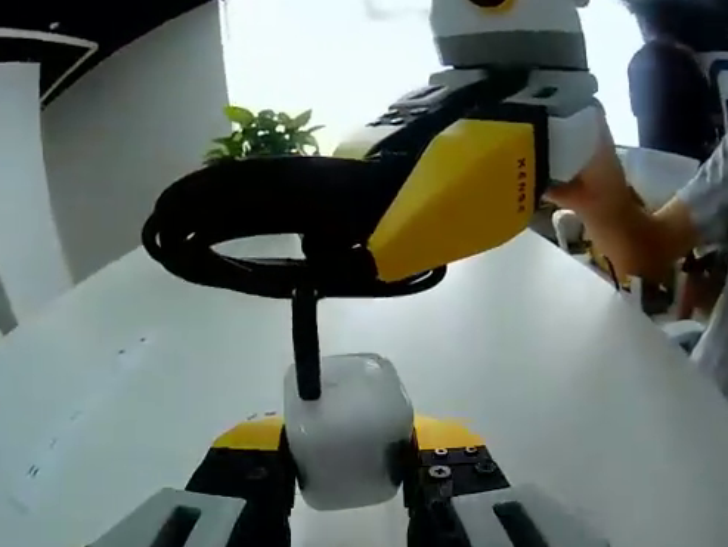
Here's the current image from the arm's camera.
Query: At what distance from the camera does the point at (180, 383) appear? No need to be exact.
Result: 10 inches
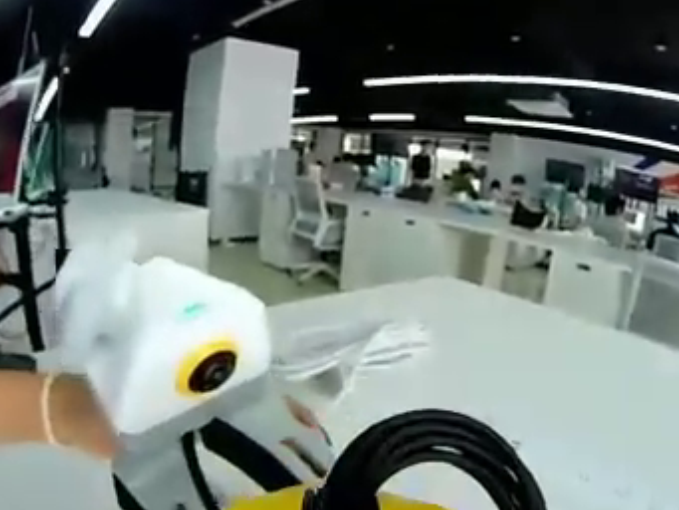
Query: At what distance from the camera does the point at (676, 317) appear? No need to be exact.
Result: 42 inches
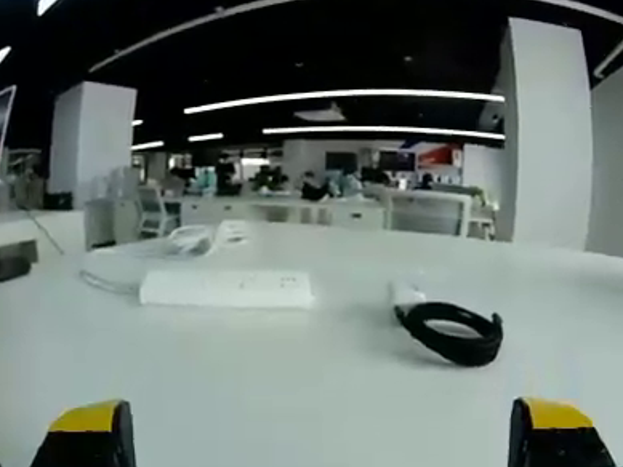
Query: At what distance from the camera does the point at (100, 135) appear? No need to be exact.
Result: 158 inches
